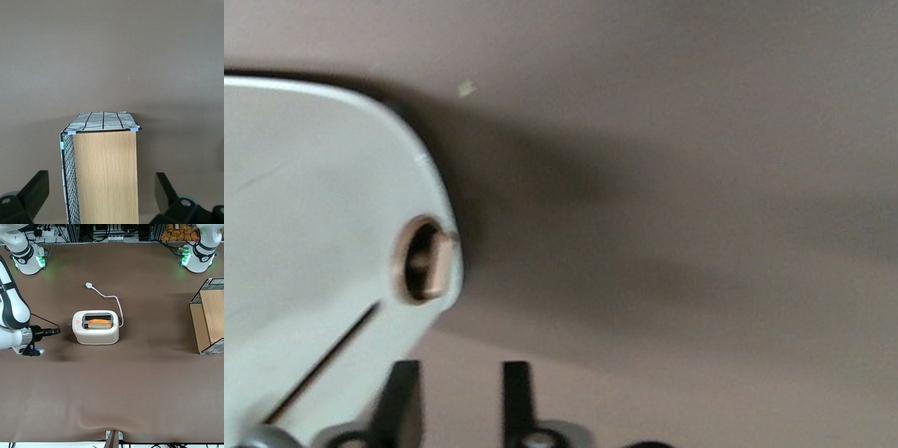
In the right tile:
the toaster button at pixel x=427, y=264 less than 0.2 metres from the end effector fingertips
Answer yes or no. Yes.
